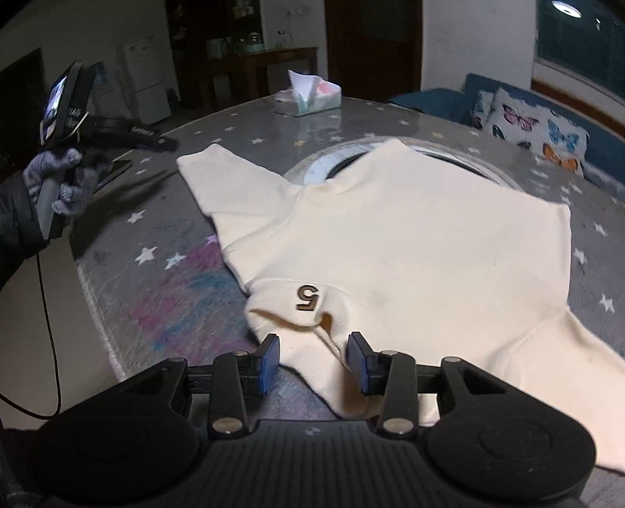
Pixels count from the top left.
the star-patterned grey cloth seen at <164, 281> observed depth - 22.7 centimeters
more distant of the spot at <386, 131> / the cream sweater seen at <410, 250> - the spot at <386, 131>
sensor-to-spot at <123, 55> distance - 250.2 centimeters
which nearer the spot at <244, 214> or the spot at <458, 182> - the spot at <244, 214>
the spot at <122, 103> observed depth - 309.7 centimeters
